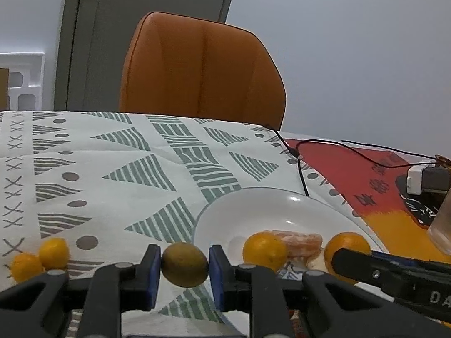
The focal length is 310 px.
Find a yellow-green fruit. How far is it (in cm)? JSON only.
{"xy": [183, 262], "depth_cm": 13.8}
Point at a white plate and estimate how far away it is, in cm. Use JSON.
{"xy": [241, 213], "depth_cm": 29.3}
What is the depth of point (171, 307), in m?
0.216
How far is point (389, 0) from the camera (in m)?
0.714
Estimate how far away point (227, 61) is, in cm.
78.5
